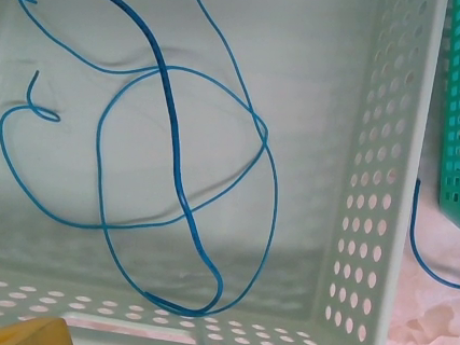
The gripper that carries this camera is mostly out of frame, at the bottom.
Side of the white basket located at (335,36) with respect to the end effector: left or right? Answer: For the white basket located at (335,36), it's right.
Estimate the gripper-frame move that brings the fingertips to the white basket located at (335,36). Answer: The gripper should go 0.038 m to the right, 0.036 m up and 0.254 m forward.
